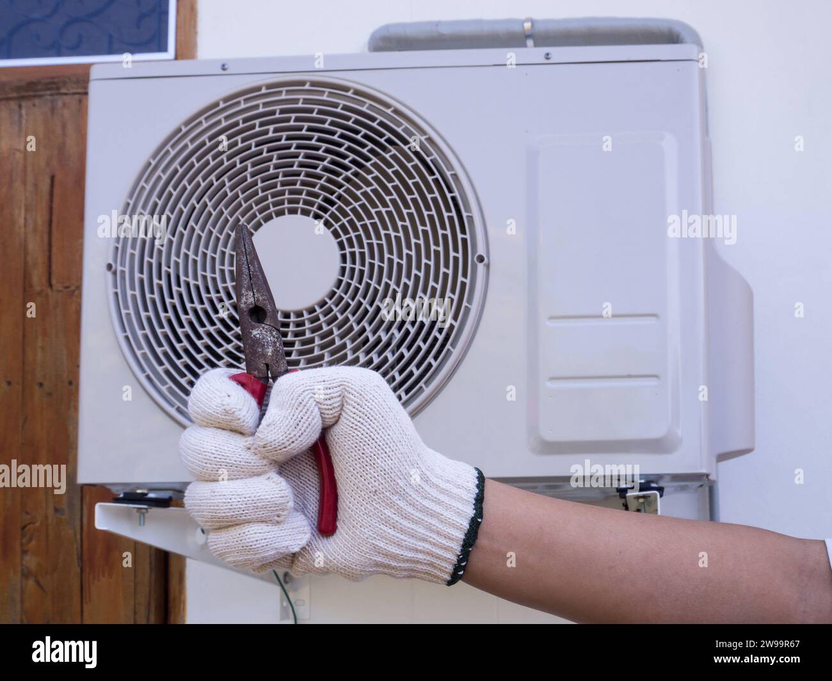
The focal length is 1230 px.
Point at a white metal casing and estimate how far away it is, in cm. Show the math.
Pixel: (532, 260)
Edges: (88, 220), (747, 290)
Apparent span = sqrt((747 - 88)^2 + (290 - 220)^2) = 663 px
Actual span: about 76.1 cm
Depth = focal length * actual span / apparent span = 1230 * 76.1 / 663 = 141.2 cm
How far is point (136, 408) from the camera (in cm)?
143.4
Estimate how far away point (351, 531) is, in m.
1.28
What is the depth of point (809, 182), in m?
1.77
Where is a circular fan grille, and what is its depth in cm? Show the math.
Pixel: (317, 182)
Edges: (114, 255), (480, 224)
Apparent span = sqrt((480 - 114)^2 + (255 - 224)^2) = 367 px
Actual span: about 42.5 cm
Depth = focal length * actual span / apparent span = 1230 * 42.5 / 367 = 142.4 cm
